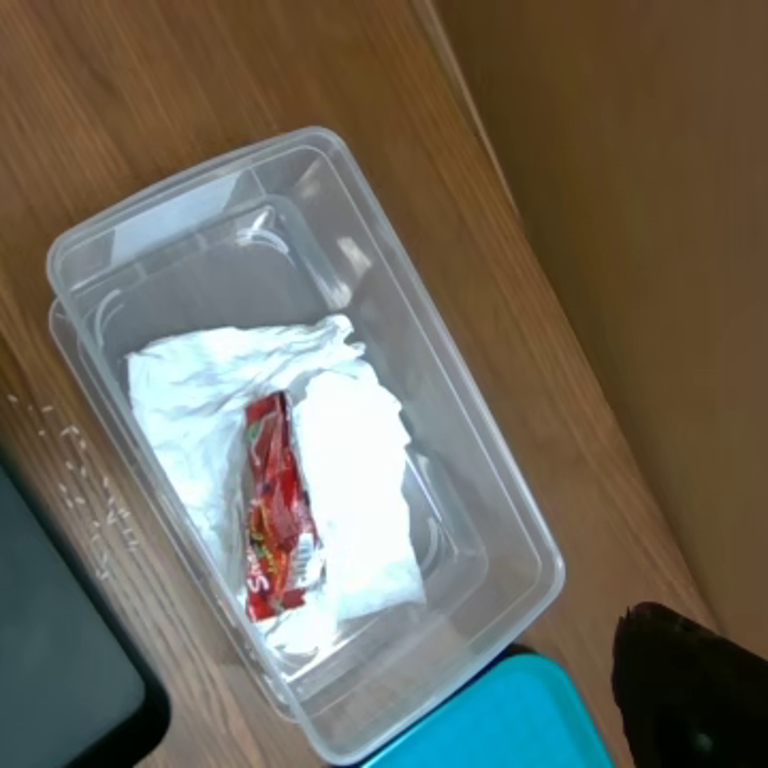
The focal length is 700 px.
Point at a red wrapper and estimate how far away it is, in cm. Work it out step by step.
Position in the image: (282, 536)
Endpoints: (280, 393), (285, 608)
Size in the image = √((285 - 280)² + (608 - 393)²) = 215 px
Real size ≈ 12.9 cm
Depth = focal length · real size / size in the image = 700 · 12.9 / 215 = 42.0 cm
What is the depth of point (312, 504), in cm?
44.3
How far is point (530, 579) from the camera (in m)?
0.430
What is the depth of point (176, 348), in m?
0.443
